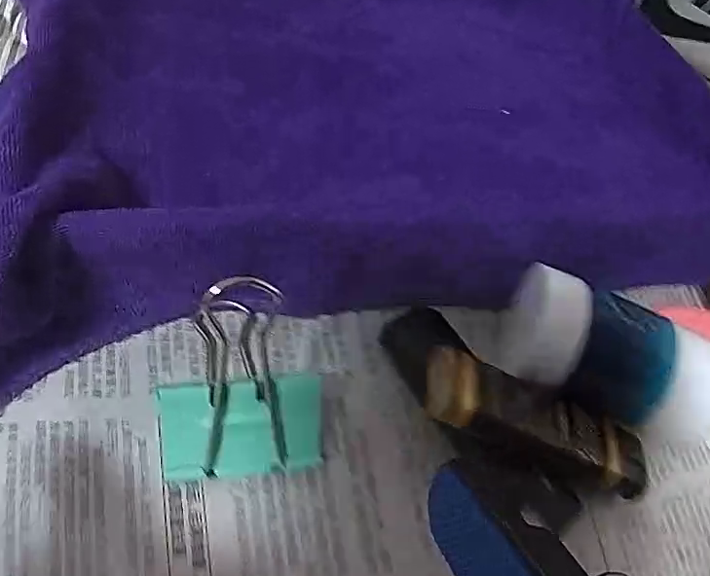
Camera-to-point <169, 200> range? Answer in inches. Along the camera's viewing axis, point <169, 200> is 7.5 in out.
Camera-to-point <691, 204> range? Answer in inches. Along the camera's viewing axis, point <691, 204> is 10.3 in out.
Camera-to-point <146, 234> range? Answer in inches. Along the camera's viewing axis, point <146, 234> is 5.7 in out.
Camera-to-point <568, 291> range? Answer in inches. Along the camera's viewing axis, point <568, 291> is 6.4 in out.
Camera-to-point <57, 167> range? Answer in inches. Along the camera's viewing axis, point <57, 167> is 6.1 in out.
